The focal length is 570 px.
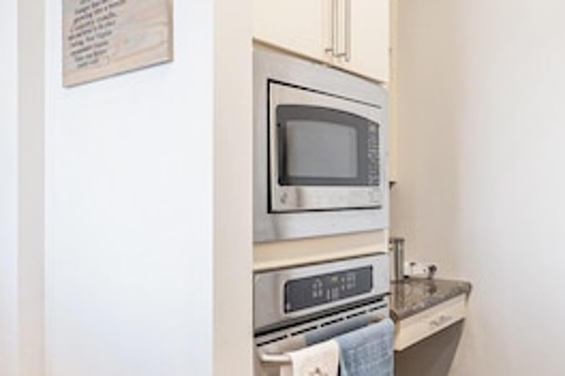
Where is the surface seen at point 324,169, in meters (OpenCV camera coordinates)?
(0.11, -0.05, 1.68)

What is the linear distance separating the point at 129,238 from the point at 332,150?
0.66 m

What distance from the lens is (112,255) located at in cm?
147

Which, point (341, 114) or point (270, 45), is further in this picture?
point (341, 114)

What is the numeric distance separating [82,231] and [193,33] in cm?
67

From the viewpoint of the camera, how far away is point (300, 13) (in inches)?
62.5

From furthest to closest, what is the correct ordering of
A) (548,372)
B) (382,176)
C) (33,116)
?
(548,372) → (382,176) → (33,116)

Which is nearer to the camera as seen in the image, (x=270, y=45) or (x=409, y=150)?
(x=270, y=45)

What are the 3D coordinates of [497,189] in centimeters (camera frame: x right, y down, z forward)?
(90, 1, 265)

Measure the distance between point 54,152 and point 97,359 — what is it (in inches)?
24.9

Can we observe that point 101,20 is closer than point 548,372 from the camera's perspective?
Yes

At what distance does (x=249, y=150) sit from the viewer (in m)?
1.37

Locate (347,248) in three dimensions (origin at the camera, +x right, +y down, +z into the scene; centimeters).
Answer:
(19, 19, 181)

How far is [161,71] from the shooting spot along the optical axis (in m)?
1.36

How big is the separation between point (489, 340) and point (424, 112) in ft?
3.52

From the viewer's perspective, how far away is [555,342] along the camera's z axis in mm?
2516

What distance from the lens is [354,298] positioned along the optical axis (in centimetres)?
179

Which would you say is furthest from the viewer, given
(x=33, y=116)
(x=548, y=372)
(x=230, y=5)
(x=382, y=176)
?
(x=548, y=372)

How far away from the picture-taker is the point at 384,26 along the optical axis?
6.66 feet

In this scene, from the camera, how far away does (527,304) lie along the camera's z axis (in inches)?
102

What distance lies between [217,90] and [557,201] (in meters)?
1.78

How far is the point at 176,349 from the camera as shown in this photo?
4.34 ft

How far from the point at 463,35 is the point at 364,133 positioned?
112cm
